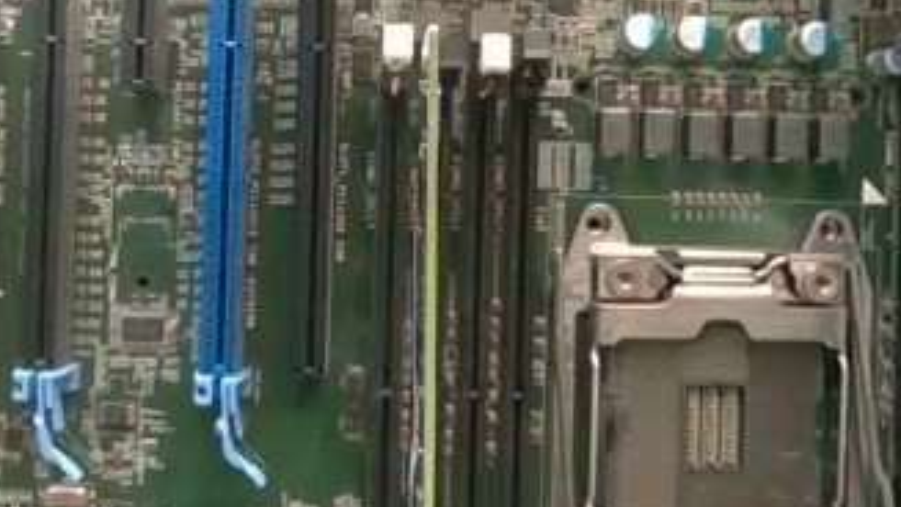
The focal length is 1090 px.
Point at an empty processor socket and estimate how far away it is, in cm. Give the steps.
Pixel: (712, 428)
Edges: (549, 423), (844, 427)
Apparent size = √((844 − 549)² + (427 − 423)²) = 295 px
True size ≈ 7.1 cm
Depth = focal length × true size ÷ apparent size = 1090 × 7.1 ÷ 295 = 26.2 cm
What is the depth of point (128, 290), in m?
0.26
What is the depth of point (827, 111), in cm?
26.1
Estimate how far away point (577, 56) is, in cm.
26.1
